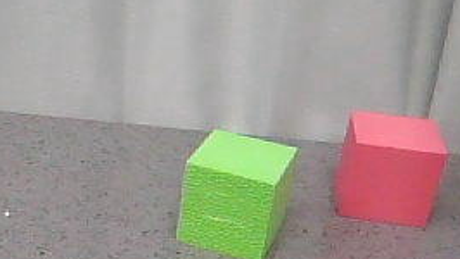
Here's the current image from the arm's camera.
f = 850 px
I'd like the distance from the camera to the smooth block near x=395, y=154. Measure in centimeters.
58.8 cm
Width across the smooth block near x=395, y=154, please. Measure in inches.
2.6 in
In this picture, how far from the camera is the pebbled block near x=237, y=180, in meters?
0.535 m
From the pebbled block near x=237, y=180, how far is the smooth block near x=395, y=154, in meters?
0.129 m
